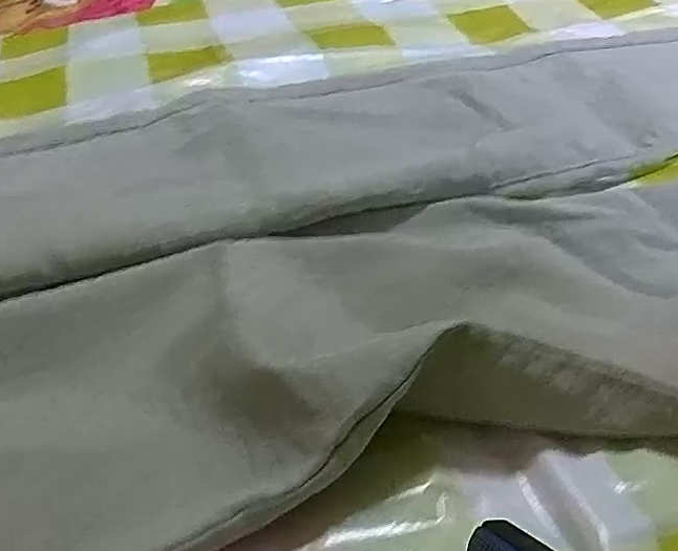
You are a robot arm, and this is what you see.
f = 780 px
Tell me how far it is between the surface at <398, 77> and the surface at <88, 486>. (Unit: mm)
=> 327 millimetres.
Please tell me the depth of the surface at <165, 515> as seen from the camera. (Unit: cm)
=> 21.0 centimetres.
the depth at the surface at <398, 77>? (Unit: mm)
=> 467 millimetres.
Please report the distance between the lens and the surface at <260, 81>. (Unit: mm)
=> 469 millimetres.
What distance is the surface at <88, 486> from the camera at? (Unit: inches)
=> 8.7 inches.
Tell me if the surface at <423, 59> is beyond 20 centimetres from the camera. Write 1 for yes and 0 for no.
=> 1
